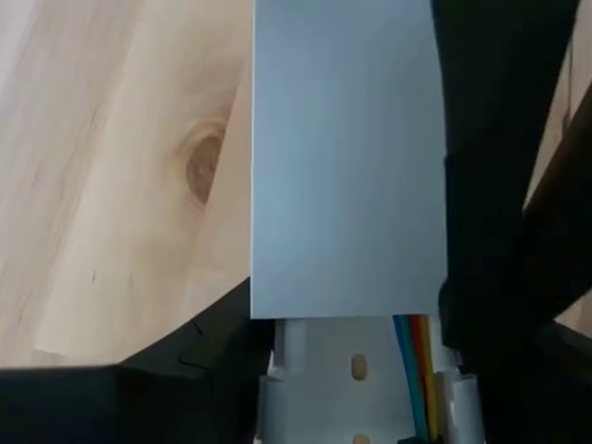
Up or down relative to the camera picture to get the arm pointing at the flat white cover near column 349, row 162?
Up.
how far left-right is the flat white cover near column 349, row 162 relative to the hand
Left: 0.6 cm.
